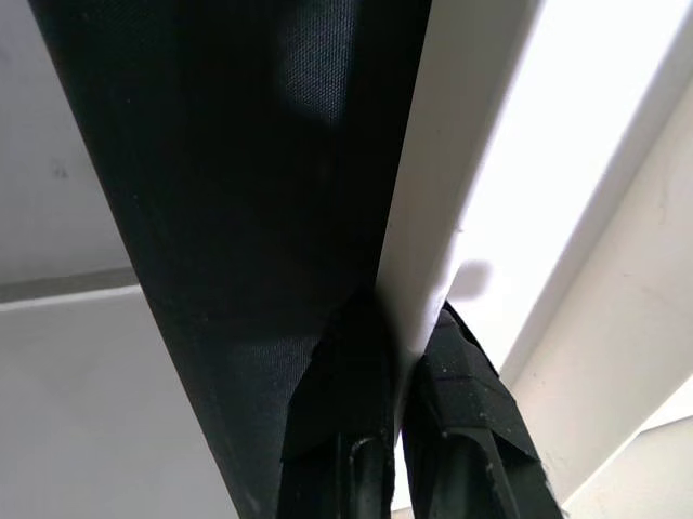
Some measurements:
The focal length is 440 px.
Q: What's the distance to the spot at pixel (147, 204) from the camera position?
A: 8.4 cm
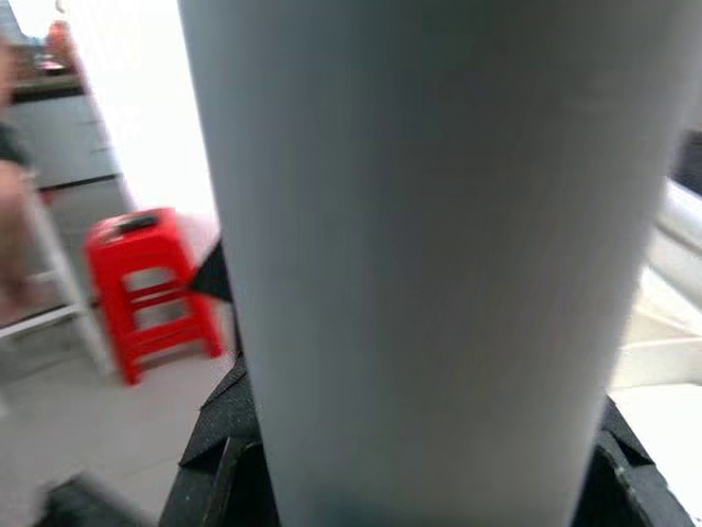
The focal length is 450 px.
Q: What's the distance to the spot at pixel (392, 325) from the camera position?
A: 4.9 cm
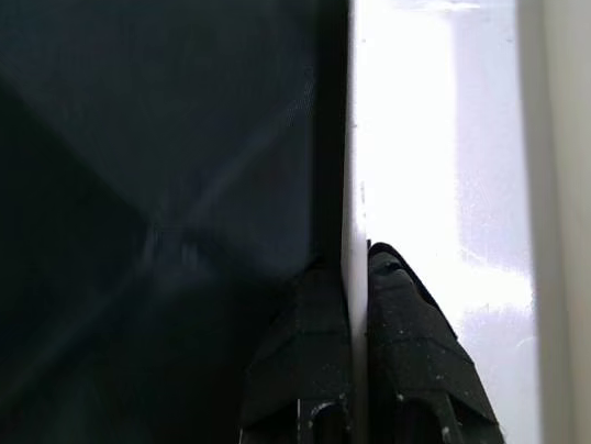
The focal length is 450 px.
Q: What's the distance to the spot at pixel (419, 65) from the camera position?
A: 14.8 cm
